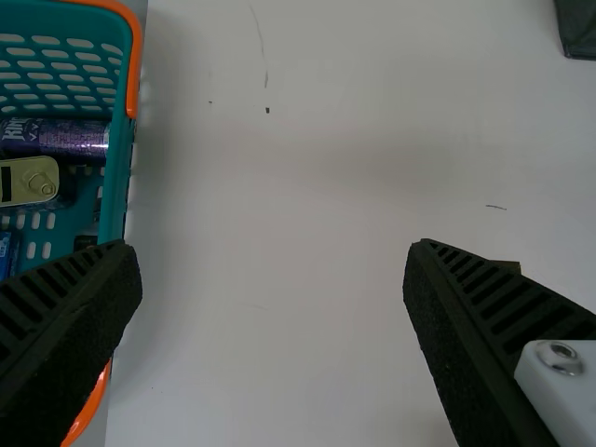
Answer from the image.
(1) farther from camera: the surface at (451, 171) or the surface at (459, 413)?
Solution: surface at (451, 171)
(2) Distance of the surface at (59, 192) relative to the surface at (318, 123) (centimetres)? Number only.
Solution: 31.2
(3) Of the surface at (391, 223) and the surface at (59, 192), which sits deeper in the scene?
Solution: surface at (59, 192)
